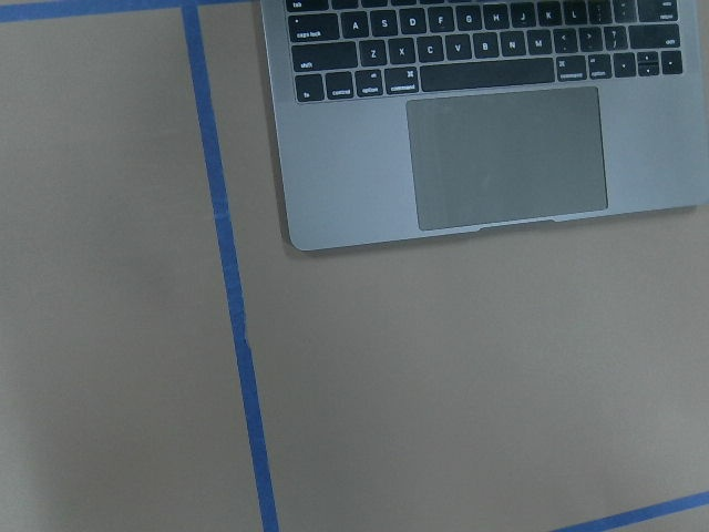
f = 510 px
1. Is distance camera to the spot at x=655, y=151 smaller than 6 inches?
no
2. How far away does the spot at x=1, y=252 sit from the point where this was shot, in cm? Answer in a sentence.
The distance between the lens and the spot at x=1, y=252 is 30.8 centimetres.
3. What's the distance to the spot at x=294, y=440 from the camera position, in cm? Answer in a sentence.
The distance from the camera to the spot at x=294, y=440 is 33.9 centimetres.
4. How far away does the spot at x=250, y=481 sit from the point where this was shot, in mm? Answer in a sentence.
The estimated depth of the spot at x=250, y=481 from the camera is 335 millimetres.
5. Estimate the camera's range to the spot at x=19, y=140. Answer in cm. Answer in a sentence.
Relative to the camera, the spot at x=19, y=140 sits at a depth of 30.7 centimetres.
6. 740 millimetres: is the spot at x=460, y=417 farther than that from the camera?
no
